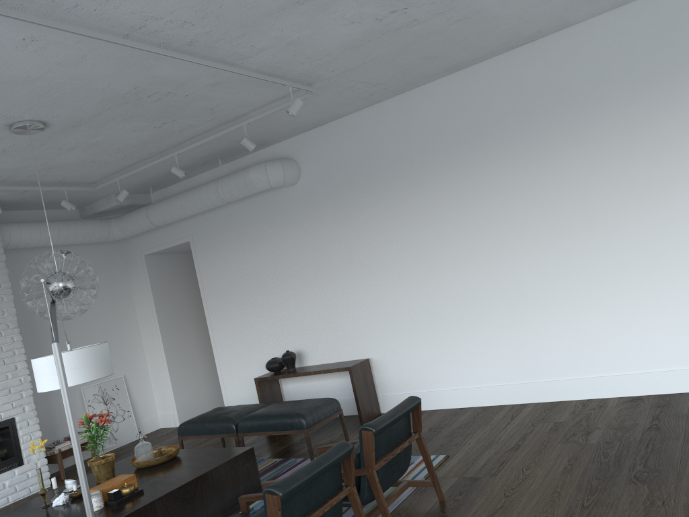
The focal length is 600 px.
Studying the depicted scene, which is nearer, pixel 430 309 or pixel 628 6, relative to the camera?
pixel 628 6

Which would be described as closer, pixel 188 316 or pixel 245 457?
pixel 245 457

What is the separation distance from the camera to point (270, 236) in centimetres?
713

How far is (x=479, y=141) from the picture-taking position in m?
5.67

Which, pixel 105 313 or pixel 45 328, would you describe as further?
pixel 105 313

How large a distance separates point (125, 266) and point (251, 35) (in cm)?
552

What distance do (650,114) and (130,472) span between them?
5.07m

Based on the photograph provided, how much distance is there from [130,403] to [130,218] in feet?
8.26

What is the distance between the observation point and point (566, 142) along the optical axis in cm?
525

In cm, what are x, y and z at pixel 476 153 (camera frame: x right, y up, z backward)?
(125, 100, -569)

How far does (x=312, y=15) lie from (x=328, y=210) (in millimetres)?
2988

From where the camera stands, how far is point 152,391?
28.0ft

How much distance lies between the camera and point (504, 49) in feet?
17.6

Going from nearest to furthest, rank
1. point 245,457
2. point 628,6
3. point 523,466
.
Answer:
point 523,466
point 245,457
point 628,6

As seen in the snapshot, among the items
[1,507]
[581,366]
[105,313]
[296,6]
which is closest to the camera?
[296,6]

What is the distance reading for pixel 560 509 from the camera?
11.0ft

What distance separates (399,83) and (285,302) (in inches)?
114

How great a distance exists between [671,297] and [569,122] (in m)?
1.70

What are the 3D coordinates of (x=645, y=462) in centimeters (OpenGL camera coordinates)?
(189, -128, -374)

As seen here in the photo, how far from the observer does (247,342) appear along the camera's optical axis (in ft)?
24.5

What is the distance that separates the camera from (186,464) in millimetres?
4567

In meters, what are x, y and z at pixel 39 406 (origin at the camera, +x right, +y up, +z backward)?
(-3.66, -1.77, -7.17)

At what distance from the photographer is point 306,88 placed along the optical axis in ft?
16.4
